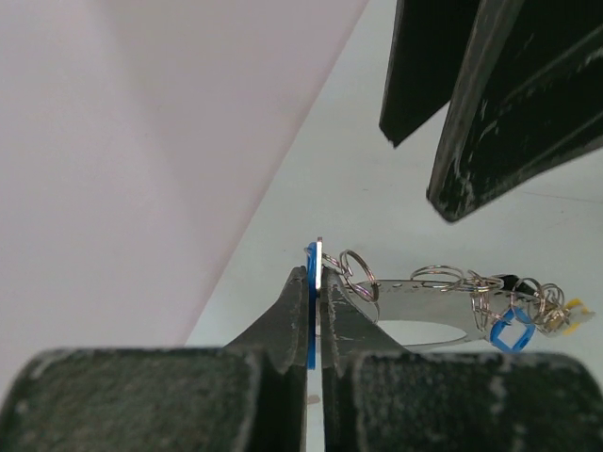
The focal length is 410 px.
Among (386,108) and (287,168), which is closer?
(386,108)

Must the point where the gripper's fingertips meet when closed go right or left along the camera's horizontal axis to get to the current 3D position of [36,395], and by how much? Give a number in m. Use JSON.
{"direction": "left", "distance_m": 0.028}

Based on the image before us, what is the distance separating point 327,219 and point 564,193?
30.8 centimetres

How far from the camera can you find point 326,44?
0.74m

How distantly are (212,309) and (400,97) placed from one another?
602 millimetres

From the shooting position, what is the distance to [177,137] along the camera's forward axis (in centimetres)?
64.3

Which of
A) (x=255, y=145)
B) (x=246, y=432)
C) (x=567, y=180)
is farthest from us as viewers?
(x=255, y=145)

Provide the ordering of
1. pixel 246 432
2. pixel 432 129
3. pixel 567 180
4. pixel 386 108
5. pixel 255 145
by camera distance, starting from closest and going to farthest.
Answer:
pixel 246 432, pixel 386 108, pixel 567 180, pixel 432 129, pixel 255 145

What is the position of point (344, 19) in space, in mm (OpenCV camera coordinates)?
(81, -386, 750)

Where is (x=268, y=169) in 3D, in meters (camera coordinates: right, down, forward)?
(-0.058, -0.102, 0.743)

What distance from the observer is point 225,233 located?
0.73 metres

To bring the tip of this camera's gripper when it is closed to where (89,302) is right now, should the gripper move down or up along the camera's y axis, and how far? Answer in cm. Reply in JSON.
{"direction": "down", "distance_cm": 9.8}

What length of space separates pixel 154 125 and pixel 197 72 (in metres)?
0.11

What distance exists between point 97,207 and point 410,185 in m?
0.45

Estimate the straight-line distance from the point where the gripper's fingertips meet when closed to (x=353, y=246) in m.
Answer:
0.39

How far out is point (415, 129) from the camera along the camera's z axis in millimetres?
187

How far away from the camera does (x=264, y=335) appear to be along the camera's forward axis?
8.5cm

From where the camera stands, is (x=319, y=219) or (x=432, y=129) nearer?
(x=432, y=129)

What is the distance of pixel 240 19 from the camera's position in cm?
65.0

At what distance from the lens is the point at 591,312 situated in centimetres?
31.4

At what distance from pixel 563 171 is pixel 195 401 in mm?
434

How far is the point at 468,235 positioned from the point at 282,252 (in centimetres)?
30.0

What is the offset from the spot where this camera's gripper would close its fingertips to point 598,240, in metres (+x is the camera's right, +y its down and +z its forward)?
(0.248, -0.007, 0.182)

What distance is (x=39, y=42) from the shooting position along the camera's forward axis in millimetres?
525

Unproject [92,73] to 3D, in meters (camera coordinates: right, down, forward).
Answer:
(-0.283, -0.207, 0.563)

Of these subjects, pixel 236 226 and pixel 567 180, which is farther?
pixel 236 226

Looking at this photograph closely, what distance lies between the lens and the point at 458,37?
0.547ft
